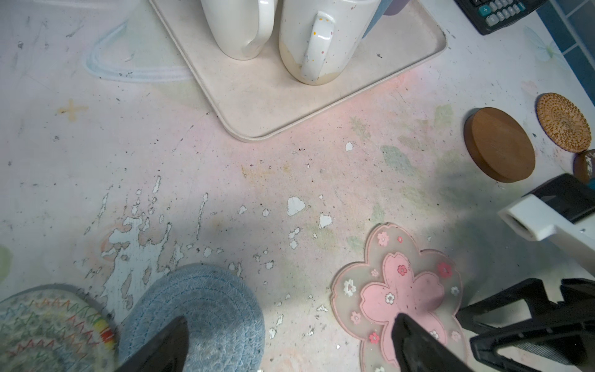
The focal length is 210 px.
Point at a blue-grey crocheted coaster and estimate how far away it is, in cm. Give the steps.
Position in the image: (201, 292)
Edges: (127, 318), (263, 318)
Apparent span = 263 − 127 = 136 px
Actual span ≈ 10.7 cm
Distance = focal length × actual span / apparent span = 210 × 10.7 / 136 = 16.5 cm
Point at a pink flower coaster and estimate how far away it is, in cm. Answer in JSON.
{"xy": [407, 281], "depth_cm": 22.4}
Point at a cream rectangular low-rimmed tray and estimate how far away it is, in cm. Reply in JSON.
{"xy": [259, 99], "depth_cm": 24.1}
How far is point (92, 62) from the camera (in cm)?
21.5
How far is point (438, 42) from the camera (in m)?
0.34
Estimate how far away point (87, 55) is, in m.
0.22
